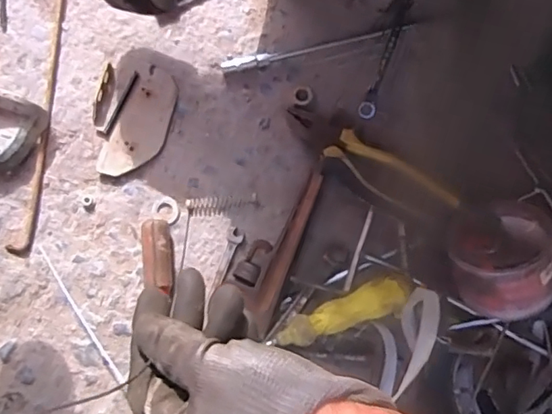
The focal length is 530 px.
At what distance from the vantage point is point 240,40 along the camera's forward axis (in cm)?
55.5

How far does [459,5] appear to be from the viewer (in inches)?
21.75

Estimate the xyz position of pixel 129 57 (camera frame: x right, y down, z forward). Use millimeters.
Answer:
(-153, -156, 547)

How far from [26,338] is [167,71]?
0.299 meters

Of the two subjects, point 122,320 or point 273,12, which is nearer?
point 122,320

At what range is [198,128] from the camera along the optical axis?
0.538 meters

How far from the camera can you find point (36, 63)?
1.783 ft

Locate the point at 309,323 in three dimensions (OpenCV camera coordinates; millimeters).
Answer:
(28, 99, 453)

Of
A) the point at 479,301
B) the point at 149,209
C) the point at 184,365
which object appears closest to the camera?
the point at 184,365

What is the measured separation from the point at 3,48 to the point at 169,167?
0.224 m

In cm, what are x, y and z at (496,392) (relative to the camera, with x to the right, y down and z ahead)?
(19.4, 16.3, 47.5)

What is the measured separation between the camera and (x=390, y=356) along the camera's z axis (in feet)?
1.518

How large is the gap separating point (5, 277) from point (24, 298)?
0.028 meters

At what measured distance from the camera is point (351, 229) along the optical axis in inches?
20.41

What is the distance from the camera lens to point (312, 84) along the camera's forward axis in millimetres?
541

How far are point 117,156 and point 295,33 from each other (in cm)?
22.9

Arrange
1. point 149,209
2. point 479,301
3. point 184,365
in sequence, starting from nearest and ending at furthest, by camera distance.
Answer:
point 184,365, point 479,301, point 149,209

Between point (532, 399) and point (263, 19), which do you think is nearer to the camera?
point (532, 399)

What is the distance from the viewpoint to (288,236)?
499 mm

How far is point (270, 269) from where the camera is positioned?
1.600 feet

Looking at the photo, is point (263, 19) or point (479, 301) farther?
point (263, 19)

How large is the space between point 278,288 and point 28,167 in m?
0.278

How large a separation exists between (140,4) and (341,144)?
0.718 feet
